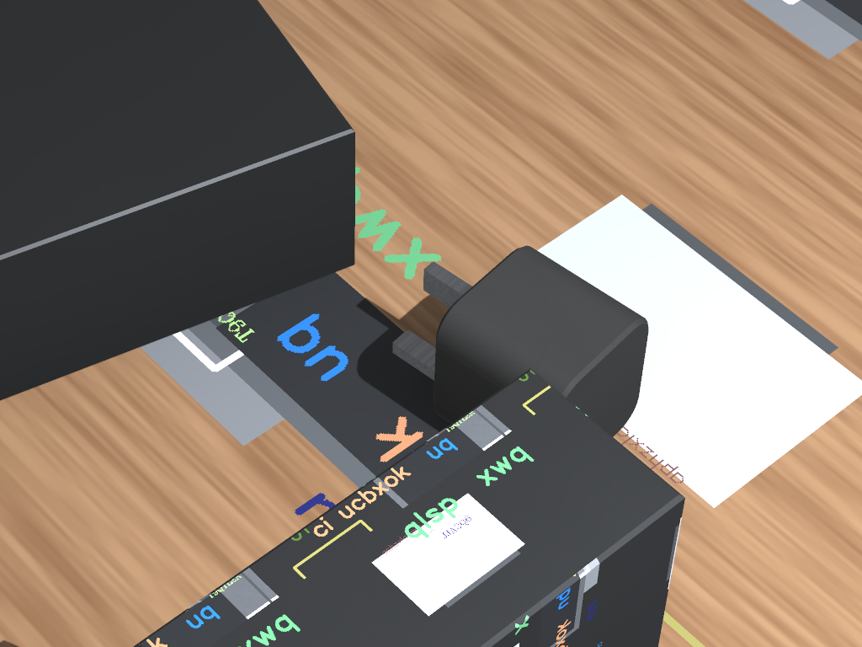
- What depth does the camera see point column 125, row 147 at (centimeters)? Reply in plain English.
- The distance between the lens and point column 125, row 147 is 60.4 cm.
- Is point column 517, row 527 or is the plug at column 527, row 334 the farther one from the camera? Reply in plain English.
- Of the pair point column 517, row 527 and the plug at column 527, row 334, the one farther out is the plug at column 527, row 334.
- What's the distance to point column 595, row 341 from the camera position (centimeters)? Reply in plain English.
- Looking through the camera, point column 595, row 341 is about 57.8 cm away.
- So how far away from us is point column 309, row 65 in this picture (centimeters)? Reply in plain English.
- Point column 309, row 65 is at a depth of 70.5 cm.
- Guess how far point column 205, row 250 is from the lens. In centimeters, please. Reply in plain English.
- The distance between the camera and point column 205, row 250 comes out to 61.5 cm.
